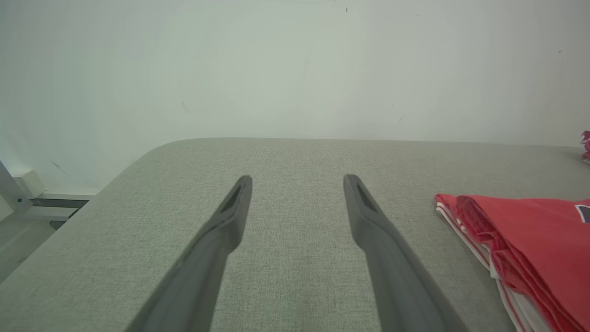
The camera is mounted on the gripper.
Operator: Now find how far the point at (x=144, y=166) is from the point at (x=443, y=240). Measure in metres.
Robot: I'd say 0.448 m.
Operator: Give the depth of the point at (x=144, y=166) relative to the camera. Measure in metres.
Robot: Around 0.387 m.
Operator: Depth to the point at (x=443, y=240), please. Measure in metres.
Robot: Close to 0.232 m.
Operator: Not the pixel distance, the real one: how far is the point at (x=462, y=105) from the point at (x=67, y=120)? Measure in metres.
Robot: It comes to 1.092 m.
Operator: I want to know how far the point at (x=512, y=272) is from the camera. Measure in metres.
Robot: The point at (x=512, y=272) sits about 0.178 m away.
